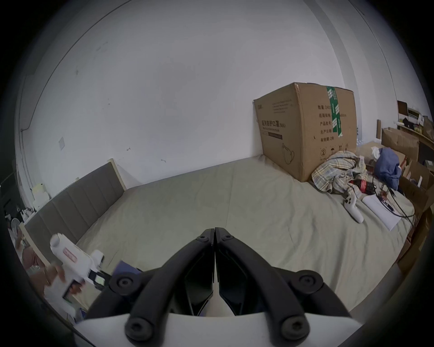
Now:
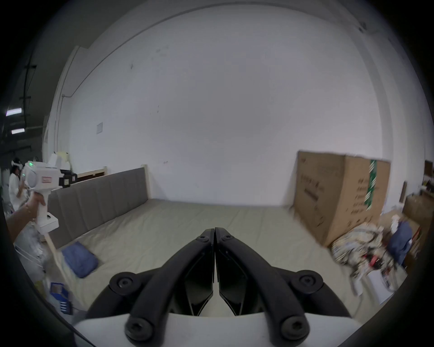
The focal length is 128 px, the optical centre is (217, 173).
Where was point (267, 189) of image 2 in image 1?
[232, 144]
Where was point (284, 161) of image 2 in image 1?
[243, 113]
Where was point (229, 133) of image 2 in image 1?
[180, 100]
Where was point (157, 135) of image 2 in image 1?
[113, 126]
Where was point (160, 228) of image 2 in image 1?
[137, 211]
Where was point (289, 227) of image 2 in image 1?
[263, 172]
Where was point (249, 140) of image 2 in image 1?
[202, 101]
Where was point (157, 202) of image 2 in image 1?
[131, 190]
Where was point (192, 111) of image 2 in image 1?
[140, 90]
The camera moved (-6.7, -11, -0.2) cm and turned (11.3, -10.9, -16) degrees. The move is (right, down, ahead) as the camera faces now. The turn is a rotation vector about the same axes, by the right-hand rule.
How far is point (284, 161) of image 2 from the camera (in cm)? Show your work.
Same point in image 1: (243, 113)
Lens distortion: too large to triangulate
Depth by eye ≈ 103.9 cm
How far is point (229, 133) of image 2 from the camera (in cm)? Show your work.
Same point in image 1: (180, 100)
Lens distortion: too large to triangulate
Depth by eye ≈ 109.5 cm
